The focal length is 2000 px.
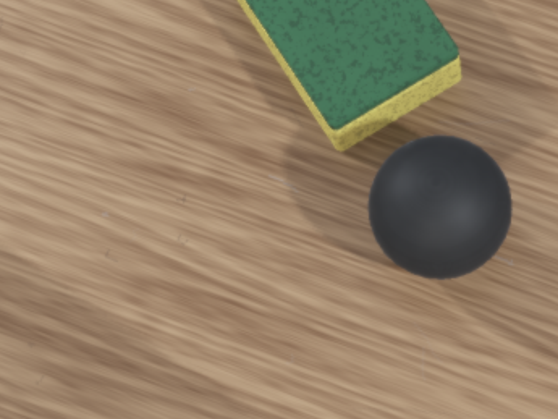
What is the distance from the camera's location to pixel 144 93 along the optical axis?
849 mm

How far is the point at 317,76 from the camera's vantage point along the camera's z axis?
0.809 m

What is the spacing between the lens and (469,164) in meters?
0.764

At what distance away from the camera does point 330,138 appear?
82.3 cm

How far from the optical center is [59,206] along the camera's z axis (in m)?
0.837
